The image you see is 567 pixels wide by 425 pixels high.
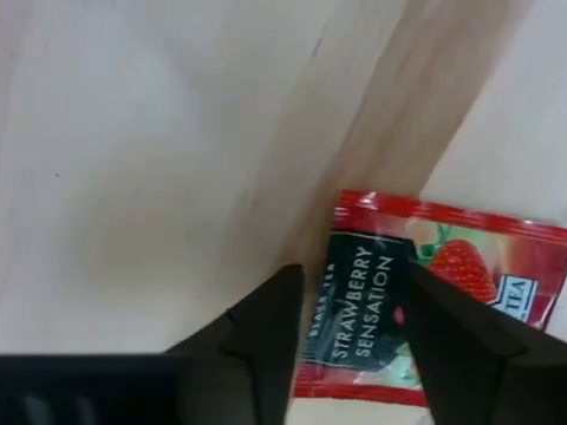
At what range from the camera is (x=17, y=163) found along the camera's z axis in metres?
0.084

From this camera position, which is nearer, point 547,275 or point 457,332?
point 457,332

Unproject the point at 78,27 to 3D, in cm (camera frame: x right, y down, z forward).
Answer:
(-3.9, -3.5, 7.7)

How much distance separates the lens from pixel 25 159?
0.275 feet

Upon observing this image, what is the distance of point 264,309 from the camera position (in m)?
0.077

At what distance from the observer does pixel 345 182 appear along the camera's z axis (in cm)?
8.9

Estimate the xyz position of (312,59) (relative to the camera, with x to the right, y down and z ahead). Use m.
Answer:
(0.006, -0.032, 0.080)

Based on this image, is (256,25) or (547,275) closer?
(256,25)

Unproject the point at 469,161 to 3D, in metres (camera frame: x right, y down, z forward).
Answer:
(0.045, -0.012, 0.089)

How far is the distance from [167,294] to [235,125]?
0.145ft

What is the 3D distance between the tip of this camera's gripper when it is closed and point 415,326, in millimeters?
24

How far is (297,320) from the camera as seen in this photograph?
9.7 centimetres

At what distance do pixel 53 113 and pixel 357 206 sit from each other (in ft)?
0.218

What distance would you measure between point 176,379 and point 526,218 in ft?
0.314

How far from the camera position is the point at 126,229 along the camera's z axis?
90 millimetres

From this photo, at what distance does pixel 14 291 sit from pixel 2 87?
0.045 m

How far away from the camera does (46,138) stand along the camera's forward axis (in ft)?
0.272

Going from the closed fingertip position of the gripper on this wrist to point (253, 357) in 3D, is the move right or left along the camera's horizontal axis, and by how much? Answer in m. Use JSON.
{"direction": "left", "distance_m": 0.025}

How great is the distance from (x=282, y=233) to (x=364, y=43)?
0.151ft

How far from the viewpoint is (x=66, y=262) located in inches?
3.60

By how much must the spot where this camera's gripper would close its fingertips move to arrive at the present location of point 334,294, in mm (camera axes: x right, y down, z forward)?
(-7, 0, -15)

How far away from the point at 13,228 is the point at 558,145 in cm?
12.8

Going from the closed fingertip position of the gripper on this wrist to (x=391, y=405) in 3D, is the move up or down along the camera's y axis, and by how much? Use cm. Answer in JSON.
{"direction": "down", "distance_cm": 3.8}

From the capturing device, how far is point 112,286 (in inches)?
3.70
